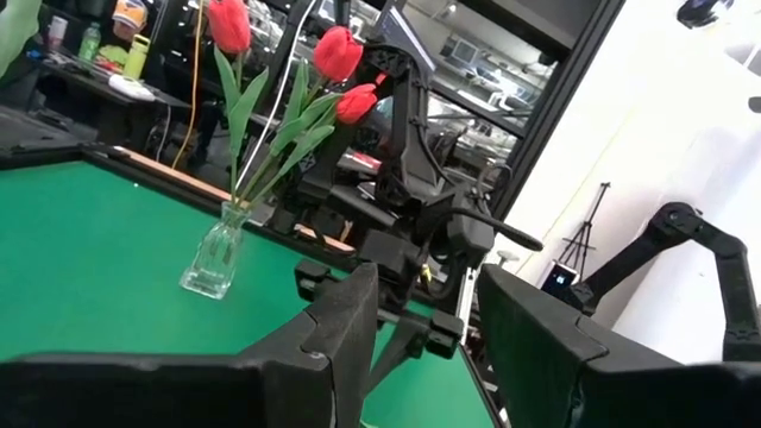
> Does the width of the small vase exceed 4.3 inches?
no
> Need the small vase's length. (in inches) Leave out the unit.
4.5
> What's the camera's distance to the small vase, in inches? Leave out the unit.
18.5
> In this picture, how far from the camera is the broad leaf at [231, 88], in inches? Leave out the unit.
14.7
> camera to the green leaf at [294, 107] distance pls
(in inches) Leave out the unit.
15.5
